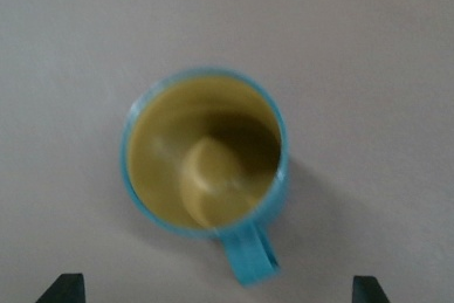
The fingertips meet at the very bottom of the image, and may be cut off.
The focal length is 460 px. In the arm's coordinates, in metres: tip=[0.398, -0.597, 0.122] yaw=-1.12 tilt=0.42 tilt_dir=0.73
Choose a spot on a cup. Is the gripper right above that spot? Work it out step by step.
Cup: at (205, 137)
Where the gripper would land: (257, 290)
Error right in the picture ≈ -0.033 m
Error up in the picture ≈ 0.101 m
Picture right, in the arm's axes = (cos(yaw), sin(yaw)) = (cos(-1.12), sin(-1.12)) = (0.436, -0.900)
Picture up, in the arm's axes = (-sin(yaw), cos(yaw)) = (0.900, 0.436)
Move = error right × picture right + error up × picture up = -0.033 × (0.436, -0.900) + 0.101 × (0.900, 0.436) = (0.077, 0.074) m
New position = tip + move = (0.398, -0.597) + (0.077, 0.074) = (0.475, -0.523) m
Length of the move = √(0.077² + 0.074²) = 0.107 m
Lined up (within 0.02 m)? 0.107 ≥ 0.02, so no
